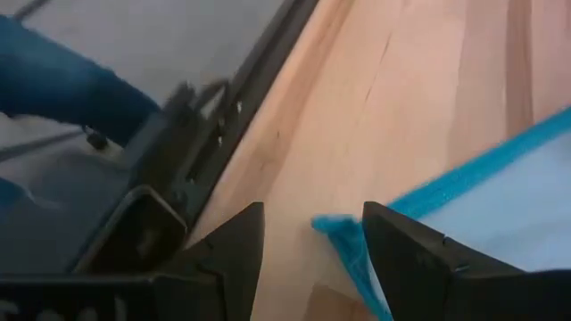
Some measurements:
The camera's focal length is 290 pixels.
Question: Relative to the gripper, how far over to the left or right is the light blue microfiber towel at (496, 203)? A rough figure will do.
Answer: 9 centimetres right.

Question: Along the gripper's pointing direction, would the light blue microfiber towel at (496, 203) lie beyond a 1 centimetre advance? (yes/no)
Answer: Yes.

